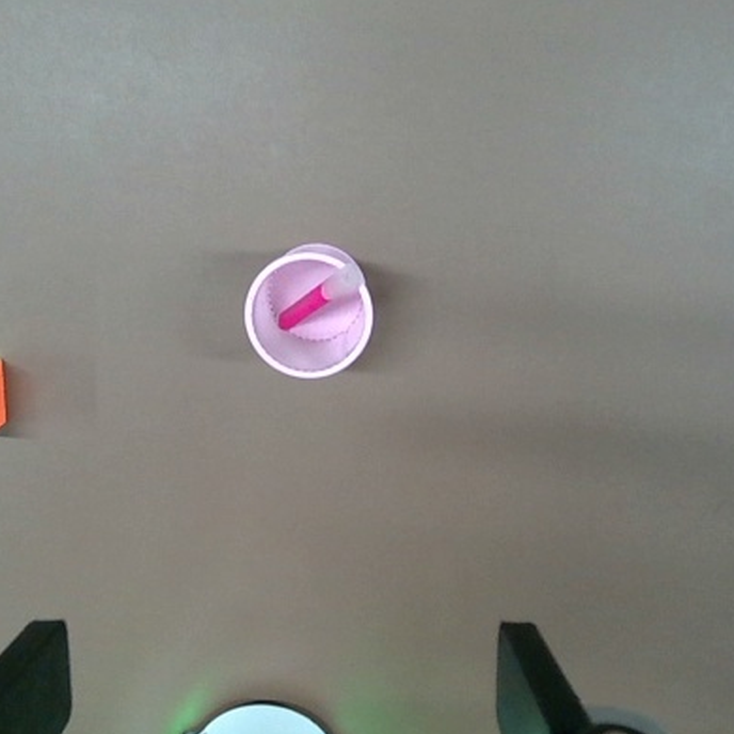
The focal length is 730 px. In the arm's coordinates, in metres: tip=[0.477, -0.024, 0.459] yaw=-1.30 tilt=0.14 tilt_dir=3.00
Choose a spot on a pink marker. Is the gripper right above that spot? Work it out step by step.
Pink marker: at (345, 281)
Where the gripper would land: (346, 365)
Offset right in the image ~ 0.000 m
Offset up in the image ~ 0.061 m
Image right, in the arm's axes = (cos(yaw), sin(yaw)) = (cos(-1.30), sin(-1.30)) = (0.267, -0.964)
Image up, in the arm's axes = (-sin(yaw), cos(yaw)) = (0.964, 0.267)
Move = offset right * image right + offset up * image up = 0.000 * (0.267, -0.964) + 0.061 * (0.964, 0.267) = (0.059, 0.016) m
Target = tip + move = (0.477, -0.024) + (0.059, 0.016) = (0.536, -0.008) m
Distance to move = sqrt(0.059**2 + 0.016**2) = 0.061 m
Lined up (within 0.02 m)? 0.061 >= 0.02, so no
